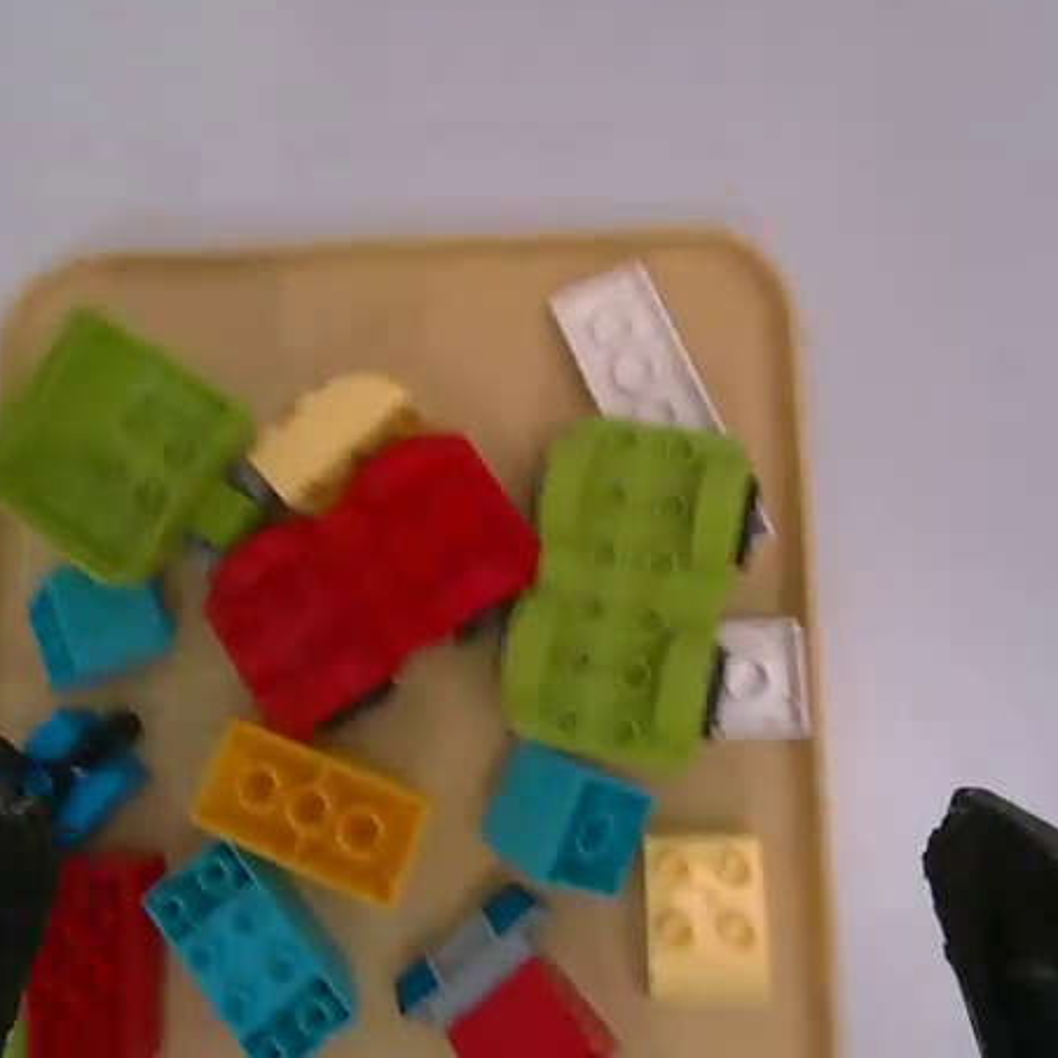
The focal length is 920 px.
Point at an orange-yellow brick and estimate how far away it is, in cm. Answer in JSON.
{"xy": [312, 813], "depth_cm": 26.3}
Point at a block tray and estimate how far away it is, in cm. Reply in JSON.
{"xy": [808, 710], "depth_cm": 26.6}
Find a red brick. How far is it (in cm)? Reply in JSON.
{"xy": [94, 949], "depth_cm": 26.4}
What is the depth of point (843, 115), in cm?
30.9
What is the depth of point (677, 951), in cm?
24.7
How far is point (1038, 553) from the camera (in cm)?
27.6
